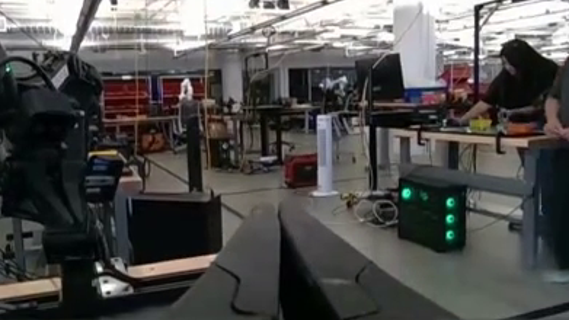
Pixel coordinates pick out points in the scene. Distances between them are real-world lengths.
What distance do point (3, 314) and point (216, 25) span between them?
5.04 metres

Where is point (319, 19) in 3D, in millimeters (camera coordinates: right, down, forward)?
(388, -1622, 5515)

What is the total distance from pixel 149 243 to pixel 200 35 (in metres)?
3.14

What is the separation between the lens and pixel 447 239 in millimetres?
3596

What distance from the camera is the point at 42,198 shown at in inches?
16.29

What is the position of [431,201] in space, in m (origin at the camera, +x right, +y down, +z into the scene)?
(1.070, 0.304, 3.662)

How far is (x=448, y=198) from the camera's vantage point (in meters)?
3.55

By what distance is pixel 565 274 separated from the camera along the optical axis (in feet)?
10.22

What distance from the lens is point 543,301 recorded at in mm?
2798

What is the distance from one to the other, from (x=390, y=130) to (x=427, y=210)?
781 millimetres

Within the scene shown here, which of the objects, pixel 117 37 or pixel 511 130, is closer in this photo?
pixel 511 130

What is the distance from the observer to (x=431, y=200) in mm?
3661

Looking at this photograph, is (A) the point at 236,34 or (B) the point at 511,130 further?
(A) the point at 236,34

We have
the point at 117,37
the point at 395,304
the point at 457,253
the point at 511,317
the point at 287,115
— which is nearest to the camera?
the point at 395,304

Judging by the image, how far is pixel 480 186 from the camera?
3465mm

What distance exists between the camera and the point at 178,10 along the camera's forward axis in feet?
17.18

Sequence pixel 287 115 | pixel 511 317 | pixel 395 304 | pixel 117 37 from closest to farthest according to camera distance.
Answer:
pixel 395 304, pixel 511 317, pixel 117 37, pixel 287 115

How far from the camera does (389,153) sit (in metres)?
4.59

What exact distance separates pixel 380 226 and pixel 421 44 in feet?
5.32

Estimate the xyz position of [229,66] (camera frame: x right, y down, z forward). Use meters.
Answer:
(-0.658, -1.104, 5.510)

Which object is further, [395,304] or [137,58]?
[137,58]

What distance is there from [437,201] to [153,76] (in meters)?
3.36

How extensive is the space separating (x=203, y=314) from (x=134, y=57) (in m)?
5.59
